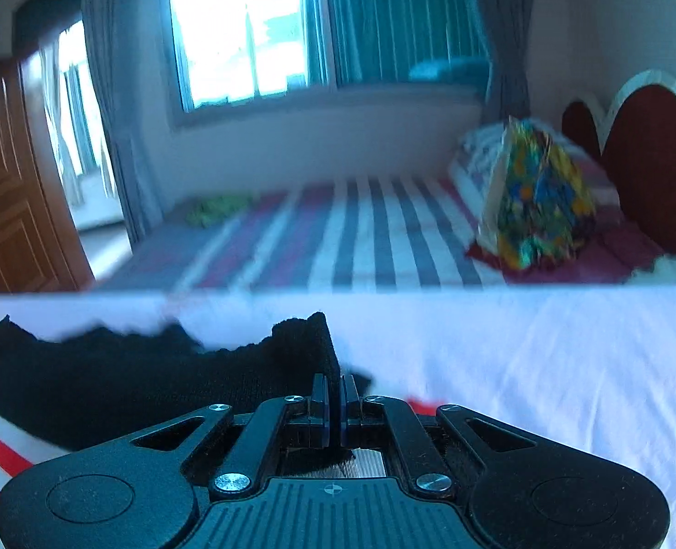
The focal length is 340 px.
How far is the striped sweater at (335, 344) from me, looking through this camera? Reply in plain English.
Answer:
There isn't a striped sweater in this view.
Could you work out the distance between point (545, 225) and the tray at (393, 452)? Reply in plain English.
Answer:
The camera can't see the tray from here.
Find the distance between point (369, 540) and the camera. Reply in plain English.
Answer:
The depth is 3.9 cm.
Is there a striped bed in this image? Write 1 for yes and 0 for no.
Answer:
1
Where in the image do you see the white sheet, and how far from the camera (in cm)?
Answer:
(541, 374), 18.4 cm
